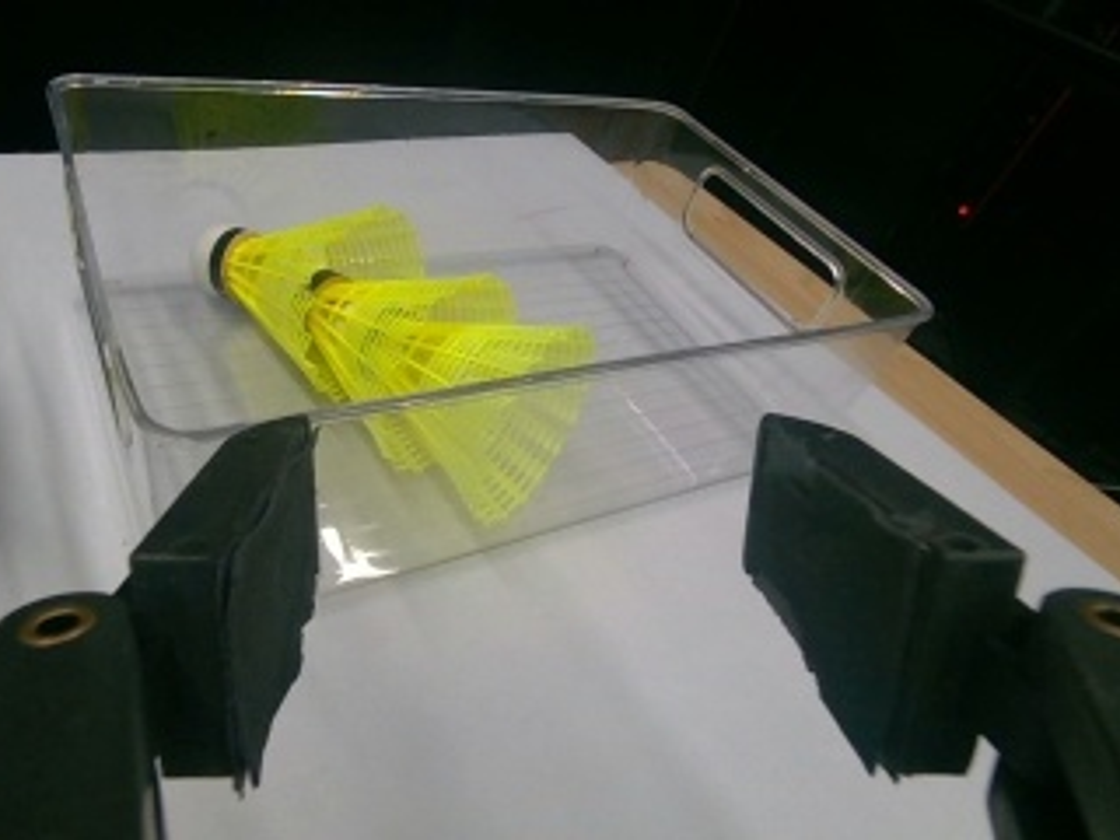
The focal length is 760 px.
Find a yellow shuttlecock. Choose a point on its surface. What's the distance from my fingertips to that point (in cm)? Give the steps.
Where the fingertips would meet: pixel (527, 464), depth ≈ 11.2 cm
Yellow shuttlecock: pixel (260, 267), depth ≈ 25.8 cm
Ahead = object depth - fingertip depth = 25.8 - 11.2 = 14.6 cm
Right of the fingertips ≈ -7.9 cm
Down from the fingertips ≈ -5.8 cm
Distance = √(ahead² + right² + down²) = √(14.6² + (-7.9)² + (-5.8)²) = 17.6 cm
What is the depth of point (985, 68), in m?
1.229
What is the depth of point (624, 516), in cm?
26.4
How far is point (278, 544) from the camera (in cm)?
7.5
